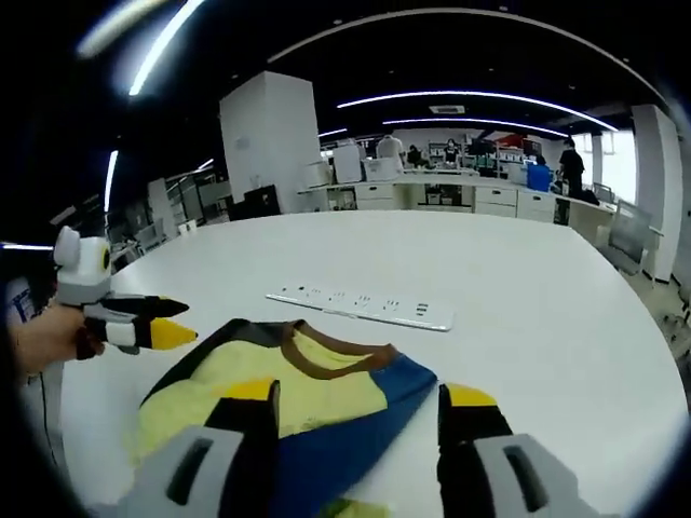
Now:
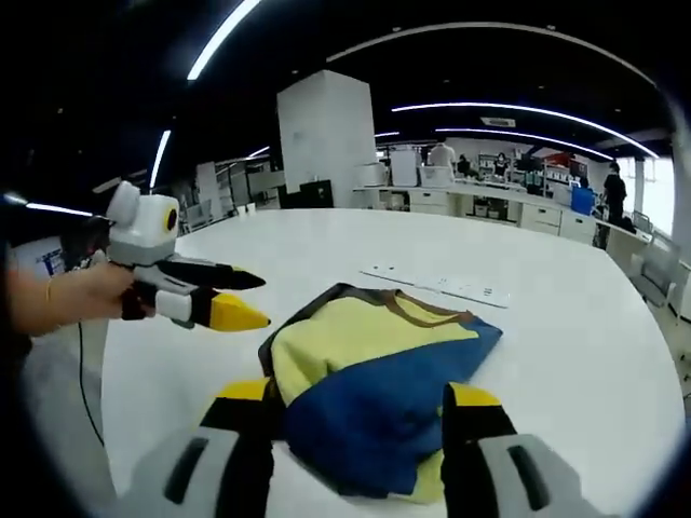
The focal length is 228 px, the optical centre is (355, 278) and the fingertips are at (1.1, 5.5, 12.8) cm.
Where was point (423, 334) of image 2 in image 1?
[320, 391]
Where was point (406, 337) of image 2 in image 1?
[299, 395]
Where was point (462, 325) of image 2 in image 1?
[374, 376]
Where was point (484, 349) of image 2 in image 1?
[402, 416]
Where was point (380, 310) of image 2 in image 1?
[272, 354]
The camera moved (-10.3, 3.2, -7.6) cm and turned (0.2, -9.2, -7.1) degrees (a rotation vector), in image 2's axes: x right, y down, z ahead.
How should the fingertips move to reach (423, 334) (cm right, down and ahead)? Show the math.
In image 1: (320, 391)
Lens distortion: too large to triangulate
Estimated depth: about 27.6 cm
Right of the camera: about 8.7 cm
Down from the camera: about 7.1 cm
From the fingertips = (right, down, depth) - fingertips = (8.7, 7.1, 27.6) - (1.1, 5.5, 12.8) = (7.6, 1.6, 14.8) cm
If I closed now, would that point be between the fingertips? no
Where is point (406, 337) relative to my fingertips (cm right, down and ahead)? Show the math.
In image 1: (299, 395)
Lens distortion: too large to triangulate
Estimated depth: about 27.4 cm
Right of the camera: about 6.4 cm
Down from the camera: about 7.4 cm
From the fingertips = (right, down, depth) - fingertips = (6.4, 7.4, 27.4) - (1.1, 5.5, 12.8) = (5.3, 1.9, 14.6) cm
If I closed now, would that point be between the fingertips? no
